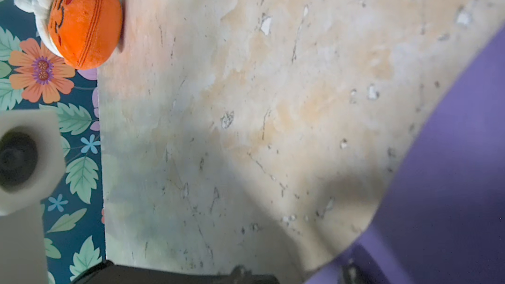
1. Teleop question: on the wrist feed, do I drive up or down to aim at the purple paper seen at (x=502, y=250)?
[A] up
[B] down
A
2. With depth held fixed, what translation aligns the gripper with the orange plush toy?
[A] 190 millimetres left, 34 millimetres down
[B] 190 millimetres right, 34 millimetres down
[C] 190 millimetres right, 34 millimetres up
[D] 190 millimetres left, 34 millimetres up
D
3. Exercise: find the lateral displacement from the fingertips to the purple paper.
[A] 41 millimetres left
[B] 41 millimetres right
B
